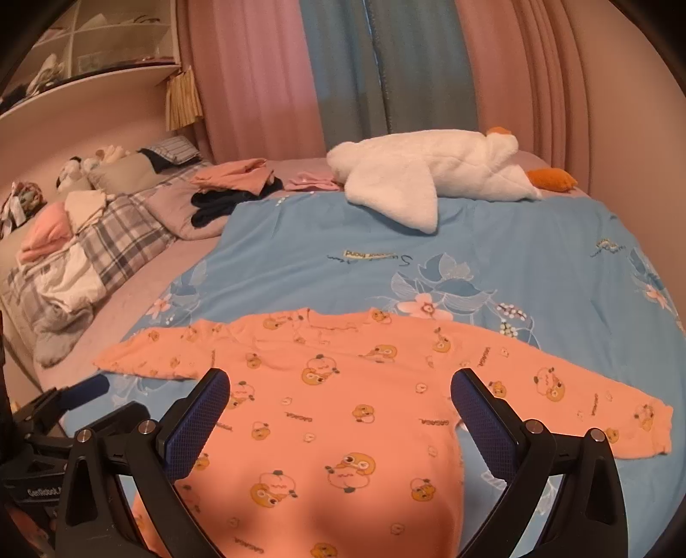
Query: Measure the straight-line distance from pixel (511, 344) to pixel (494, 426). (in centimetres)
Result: approximately 28.1 cm
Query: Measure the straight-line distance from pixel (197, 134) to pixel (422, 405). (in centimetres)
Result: approximately 195.3 cm
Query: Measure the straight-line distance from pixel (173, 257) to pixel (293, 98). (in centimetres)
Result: approximately 109.3 cm
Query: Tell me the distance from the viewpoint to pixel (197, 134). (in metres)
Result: approximately 1.356 m
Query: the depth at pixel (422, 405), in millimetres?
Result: approximately 261 mm
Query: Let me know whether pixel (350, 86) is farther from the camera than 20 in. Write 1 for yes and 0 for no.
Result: 1
